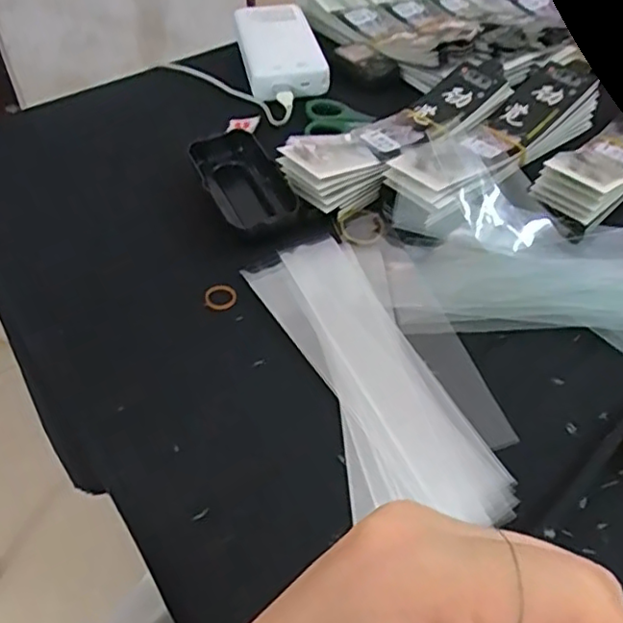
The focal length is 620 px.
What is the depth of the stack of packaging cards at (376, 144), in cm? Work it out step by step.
Edges: (289, 186), (513, 90)
Physical size ≈ 18.6 cm
Apparent size = √((513 - 289)² + (186 - 90)²) = 244 px
Distance from the camera = focal length · physical size / apparent size = 620 · 18.6 / 244 = 47.3 cm
